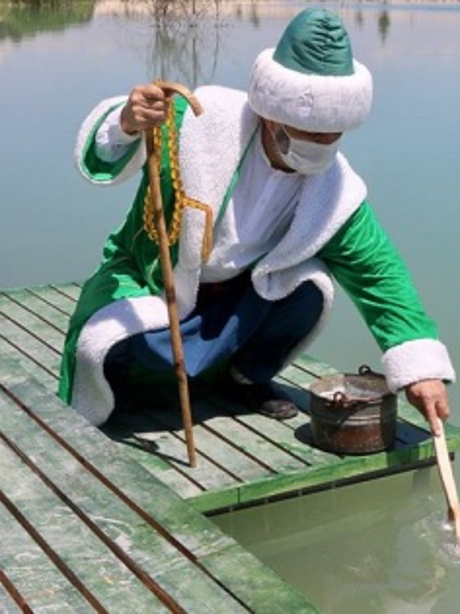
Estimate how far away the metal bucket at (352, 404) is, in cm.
288.9
